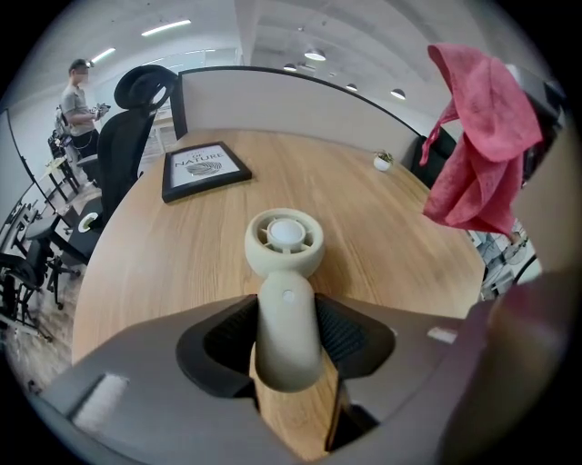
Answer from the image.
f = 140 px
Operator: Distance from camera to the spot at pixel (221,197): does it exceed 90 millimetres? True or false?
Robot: true
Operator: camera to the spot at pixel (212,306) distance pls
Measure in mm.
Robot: 69 millimetres
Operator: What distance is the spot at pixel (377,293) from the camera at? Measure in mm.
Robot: 152 millimetres
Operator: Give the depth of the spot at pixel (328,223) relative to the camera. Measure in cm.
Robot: 22.3 centimetres
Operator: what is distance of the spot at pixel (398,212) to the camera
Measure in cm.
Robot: 29.0 centimetres
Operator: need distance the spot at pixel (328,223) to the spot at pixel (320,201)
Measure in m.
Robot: 0.061 metres
